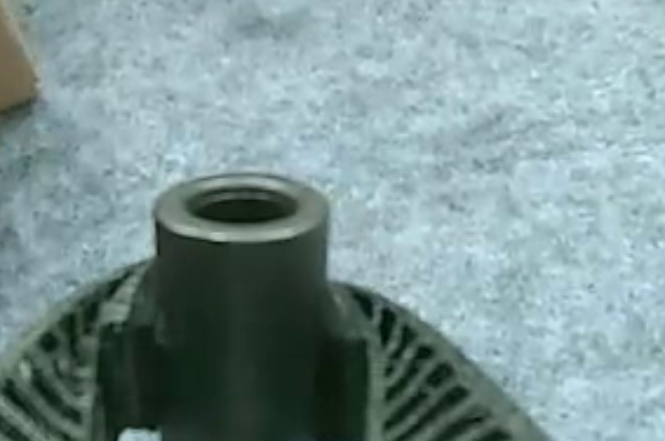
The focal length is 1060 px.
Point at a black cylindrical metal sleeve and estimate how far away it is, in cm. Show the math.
Pixel: (233, 270)
Opposite edges: (160, 354), (318, 354)
Size in pixels = 318 − 160 = 158 px
Real size ≈ 1.7 cm
Distance = focal length × real size / size in pixels = 1060 × 1.7 / 158 = 11.4 cm
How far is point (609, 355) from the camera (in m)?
0.19
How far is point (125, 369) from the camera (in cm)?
11.2
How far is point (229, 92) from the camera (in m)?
0.22
